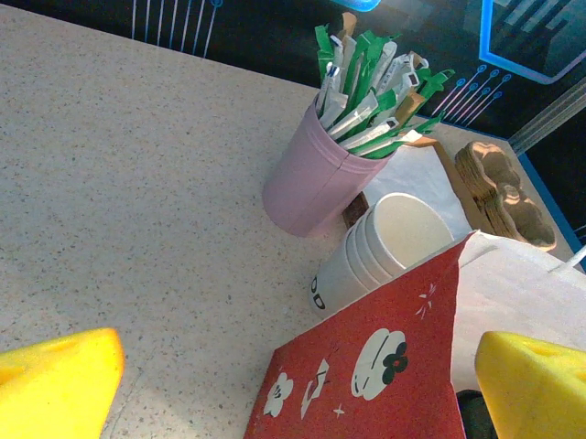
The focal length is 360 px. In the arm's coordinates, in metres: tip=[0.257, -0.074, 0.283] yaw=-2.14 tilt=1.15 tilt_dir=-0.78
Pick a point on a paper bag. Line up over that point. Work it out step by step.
Paper bag: pixel (364, 374)
Going straight down, the gripper lands at: (165, 434)
Error right in the picture ≈ 0.076 m
Error up in the picture ≈ 0.017 m
Picture right, in the arm's axes = (cos(yaw), sin(yaw)) = (cos(-2.14), sin(-2.14)) = (-0.539, -0.842)
Picture up, in the arm's axes = (-sin(yaw), cos(yaw)) = (0.842, -0.539)
Move = error right × picture right + error up × picture up = 0.076 × (-0.539, -0.842) + 0.017 × (0.842, -0.539) = (-0.027, -0.073) m
Goal = tip + move = (0.257, -0.074) + (-0.027, -0.073) = (0.230, -0.147) m
Distance to move = √((-0.027)² + (-0.073)²) = 0.078 m
Lined up to begin with (within 0.02 m)? 0.078 ≥ 0.02, so no
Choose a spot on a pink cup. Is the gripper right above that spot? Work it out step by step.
Pink cup: pixel (316, 178)
Going straight down, the gripper lands at: (165, 434)
Error right in the picture ≈ 0.092 m
Error up in the picture ≈ 0.230 m
Picture right, in the arm's axes = (cos(yaw), sin(yaw)) = (cos(-2.14), sin(-2.14)) = (-0.539, -0.842)
Picture up, in the arm's axes = (-sin(yaw), cos(yaw)) = (0.842, -0.539)
Move = error right × picture right + error up × picture up = 0.092 × (-0.539, -0.842) + 0.230 × (0.842, -0.539) = (0.144, -0.201) m
Goal = tip + move = (0.257, -0.074) + (0.144, -0.201) = (0.401, -0.275) m
Distance to move = √(0.144² + (-0.201)²) = 0.247 m
Lined up (within 0.02 m)? 0.247 ≥ 0.02, so no
